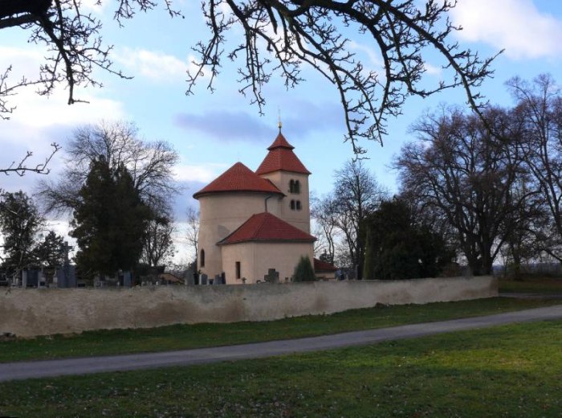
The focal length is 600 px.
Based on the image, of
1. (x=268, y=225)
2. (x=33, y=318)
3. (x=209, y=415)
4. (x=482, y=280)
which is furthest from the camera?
(x=268, y=225)

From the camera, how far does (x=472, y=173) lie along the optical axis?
35.5 m

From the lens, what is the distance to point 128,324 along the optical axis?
20.0 meters

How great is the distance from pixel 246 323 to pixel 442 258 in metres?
18.4

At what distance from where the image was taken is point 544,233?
120 ft

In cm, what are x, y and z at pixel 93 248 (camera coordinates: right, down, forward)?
(-1254, 266, 3988)

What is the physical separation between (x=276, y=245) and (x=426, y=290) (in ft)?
40.1

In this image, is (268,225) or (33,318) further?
(268,225)

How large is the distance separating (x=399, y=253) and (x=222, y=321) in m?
16.4

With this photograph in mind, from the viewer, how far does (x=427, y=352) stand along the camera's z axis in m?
13.0

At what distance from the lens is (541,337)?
1533 centimetres

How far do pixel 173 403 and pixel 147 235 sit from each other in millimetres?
37107

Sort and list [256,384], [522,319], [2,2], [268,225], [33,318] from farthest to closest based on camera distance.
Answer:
[268,225]
[522,319]
[33,318]
[256,384]
[2,2]

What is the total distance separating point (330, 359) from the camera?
12016mm

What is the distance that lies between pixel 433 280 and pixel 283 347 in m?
17.6

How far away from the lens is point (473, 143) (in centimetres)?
3500

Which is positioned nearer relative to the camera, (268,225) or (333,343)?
(333,343)

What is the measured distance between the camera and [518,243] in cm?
3681

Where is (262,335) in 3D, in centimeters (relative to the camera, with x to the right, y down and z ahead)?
(-54, 380, 1789)

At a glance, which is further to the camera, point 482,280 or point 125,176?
point 125,176

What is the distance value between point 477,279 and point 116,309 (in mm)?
21412

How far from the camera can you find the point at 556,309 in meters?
26.4

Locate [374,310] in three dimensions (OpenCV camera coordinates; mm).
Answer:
(4115, 4468, 26219)
